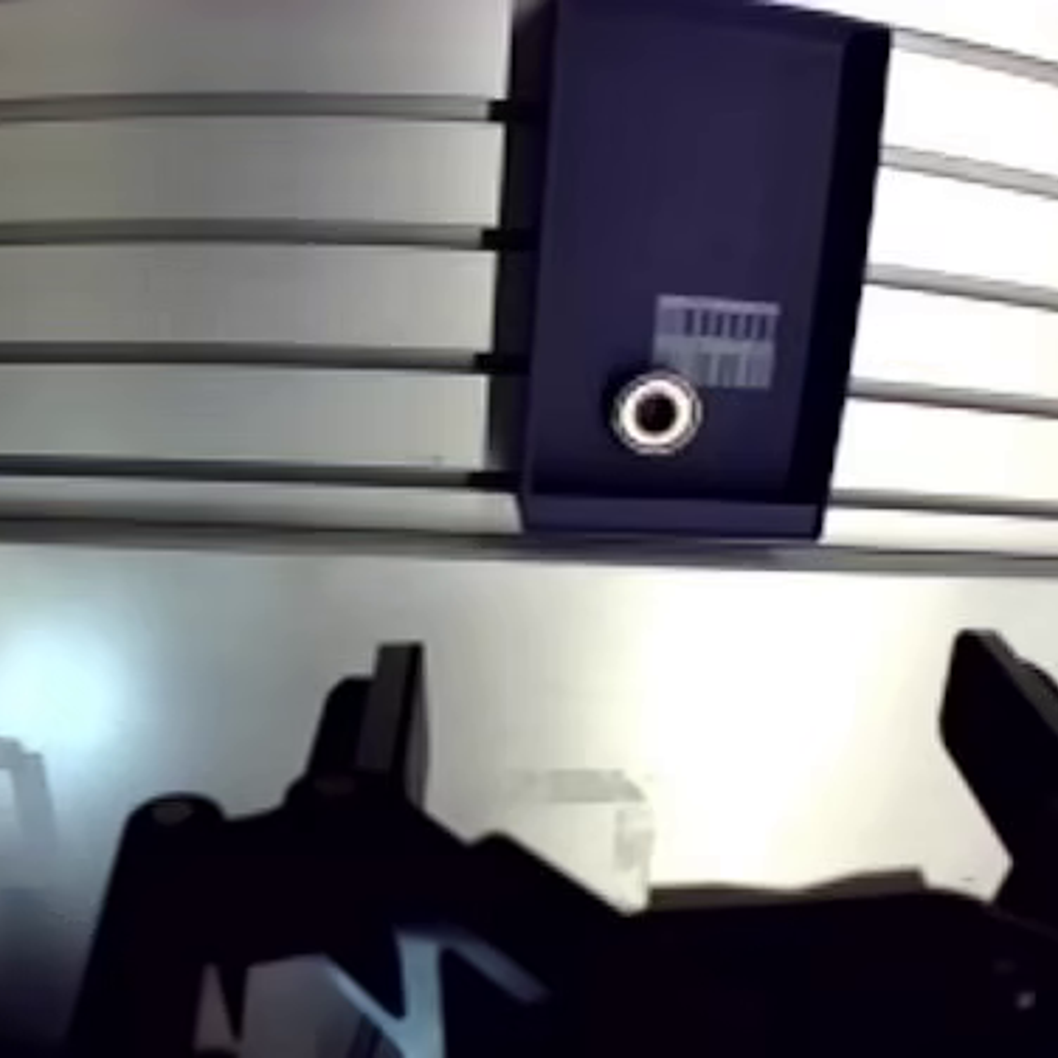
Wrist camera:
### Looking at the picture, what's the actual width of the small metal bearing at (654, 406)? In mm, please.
about 35 mm

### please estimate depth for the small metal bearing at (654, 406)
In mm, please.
about 426 mm

